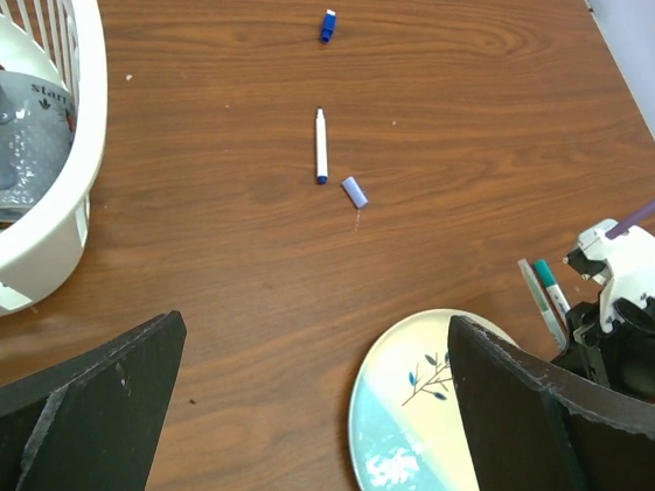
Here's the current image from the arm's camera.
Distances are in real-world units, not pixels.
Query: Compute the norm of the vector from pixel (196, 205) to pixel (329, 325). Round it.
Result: 6 inches
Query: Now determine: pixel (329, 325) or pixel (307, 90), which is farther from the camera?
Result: pixel (307, 90)
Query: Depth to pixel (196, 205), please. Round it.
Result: 15 inches
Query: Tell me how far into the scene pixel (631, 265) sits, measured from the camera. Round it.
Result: 13 inches
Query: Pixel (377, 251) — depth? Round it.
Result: 17 inches
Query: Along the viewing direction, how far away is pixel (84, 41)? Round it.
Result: 9 inches
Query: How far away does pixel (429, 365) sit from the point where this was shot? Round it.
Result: 16 inches
